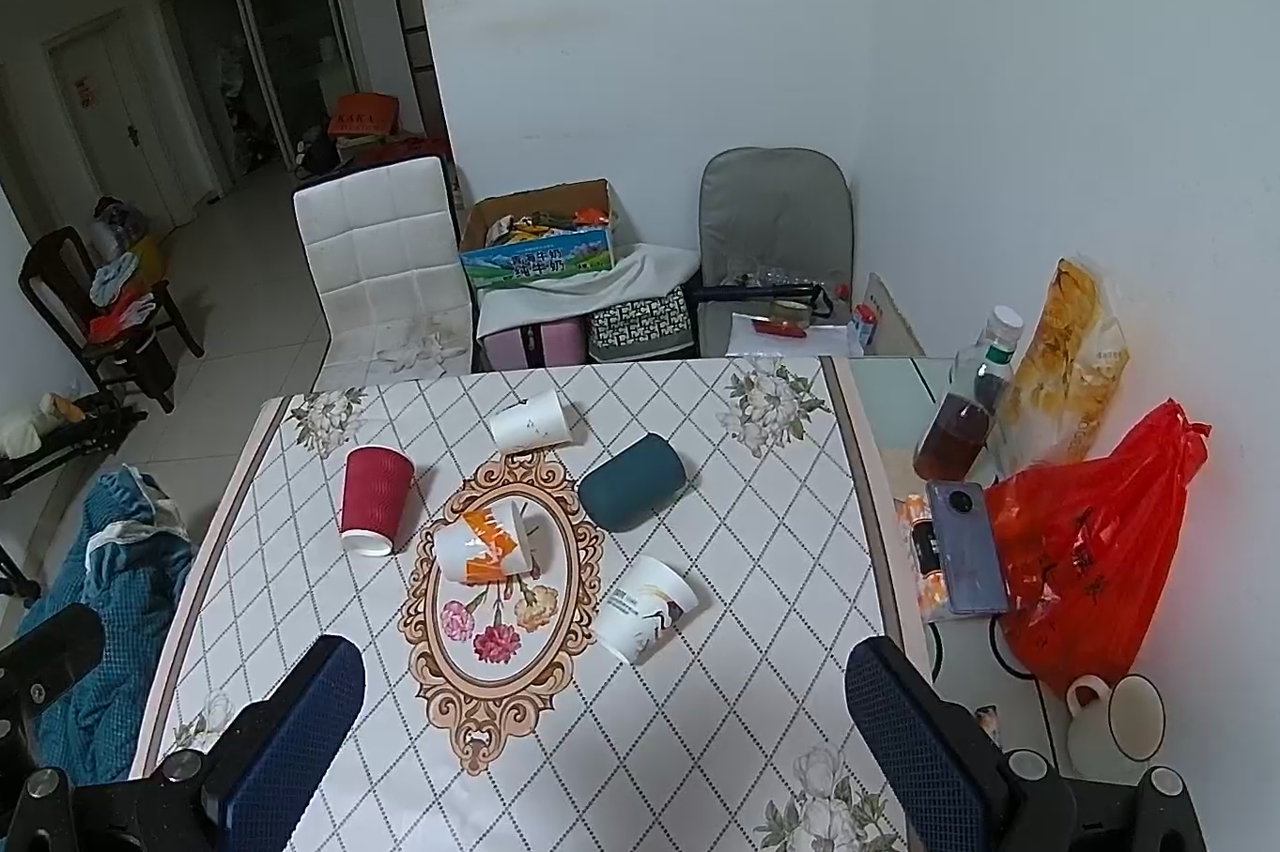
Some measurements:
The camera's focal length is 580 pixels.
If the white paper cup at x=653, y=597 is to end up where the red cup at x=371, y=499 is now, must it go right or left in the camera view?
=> left
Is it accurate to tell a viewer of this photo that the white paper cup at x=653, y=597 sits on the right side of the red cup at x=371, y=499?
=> yes
